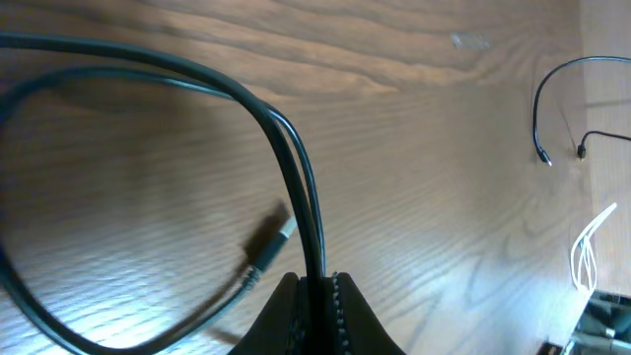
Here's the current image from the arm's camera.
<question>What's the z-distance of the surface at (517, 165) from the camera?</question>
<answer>40.6 centimeters</answer>
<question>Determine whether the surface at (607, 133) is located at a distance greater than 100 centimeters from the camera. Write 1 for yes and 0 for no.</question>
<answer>0</answer>
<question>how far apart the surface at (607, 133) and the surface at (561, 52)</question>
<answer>22.7 centimeters</answer>
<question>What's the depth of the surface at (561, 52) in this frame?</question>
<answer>54.3 centimeters</answer>
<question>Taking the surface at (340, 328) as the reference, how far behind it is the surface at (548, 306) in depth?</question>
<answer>41.3 centimeters</answer>
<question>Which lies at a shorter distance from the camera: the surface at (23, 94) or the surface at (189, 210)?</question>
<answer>The surface at (23, 94)</answer>
